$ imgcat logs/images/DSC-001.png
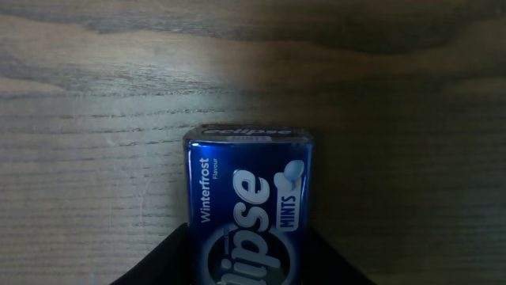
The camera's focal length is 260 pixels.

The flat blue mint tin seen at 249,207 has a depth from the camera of 0.081 m.
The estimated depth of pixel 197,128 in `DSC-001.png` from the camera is 0.095 m.
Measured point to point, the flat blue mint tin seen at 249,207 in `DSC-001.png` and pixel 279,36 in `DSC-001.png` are 0.060 m apart.
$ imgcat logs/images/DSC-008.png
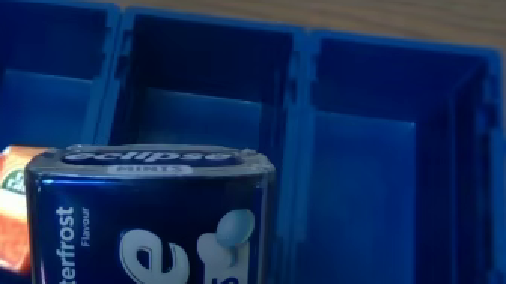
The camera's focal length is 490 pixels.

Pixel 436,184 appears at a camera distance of 0.311 m.
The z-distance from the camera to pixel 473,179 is 0.273 m.
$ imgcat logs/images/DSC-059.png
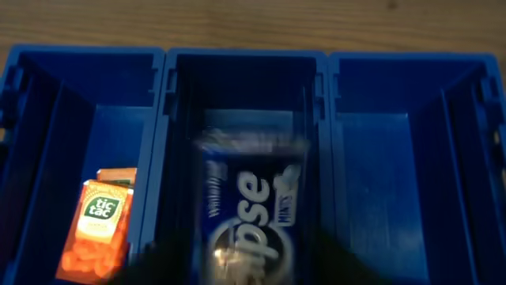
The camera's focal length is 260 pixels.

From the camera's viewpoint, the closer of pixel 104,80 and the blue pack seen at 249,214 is the blue pack seen at 249,214.
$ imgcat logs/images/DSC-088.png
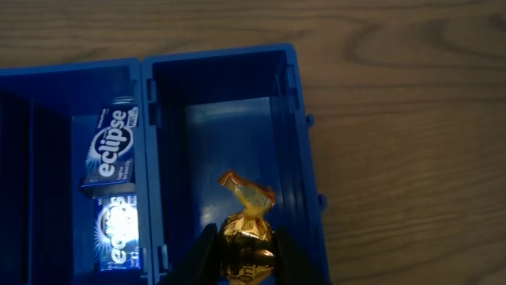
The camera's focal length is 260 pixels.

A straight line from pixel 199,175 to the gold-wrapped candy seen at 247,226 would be 0.142 m long.
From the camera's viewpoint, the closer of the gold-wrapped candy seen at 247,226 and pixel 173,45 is the gold-wrapped candy seen at 247,226.
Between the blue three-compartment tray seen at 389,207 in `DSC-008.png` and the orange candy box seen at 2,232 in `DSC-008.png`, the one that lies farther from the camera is the blue three-compartment tray.
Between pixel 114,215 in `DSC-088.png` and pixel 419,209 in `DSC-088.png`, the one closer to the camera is pixel 114,215 in `DSC-088.png`.
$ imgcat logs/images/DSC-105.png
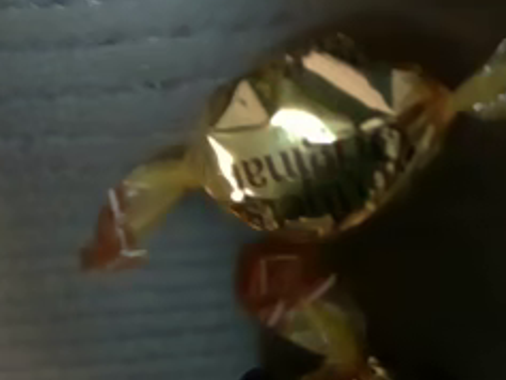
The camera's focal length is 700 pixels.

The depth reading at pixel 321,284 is 0.085 m.
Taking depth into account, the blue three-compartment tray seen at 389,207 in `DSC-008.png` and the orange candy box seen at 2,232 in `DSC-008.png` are 0.236 m apart.
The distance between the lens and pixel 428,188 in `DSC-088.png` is 0.246 m.
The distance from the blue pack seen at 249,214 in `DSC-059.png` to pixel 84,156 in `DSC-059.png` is 0.193 m.
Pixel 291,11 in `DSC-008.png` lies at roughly 0.383 m from the camera.
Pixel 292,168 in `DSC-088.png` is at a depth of 0.181 m.
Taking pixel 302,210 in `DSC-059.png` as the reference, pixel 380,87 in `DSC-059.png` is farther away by 0.107 m.
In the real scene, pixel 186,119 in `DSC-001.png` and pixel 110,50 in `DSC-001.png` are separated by 0.036 m, point to point.
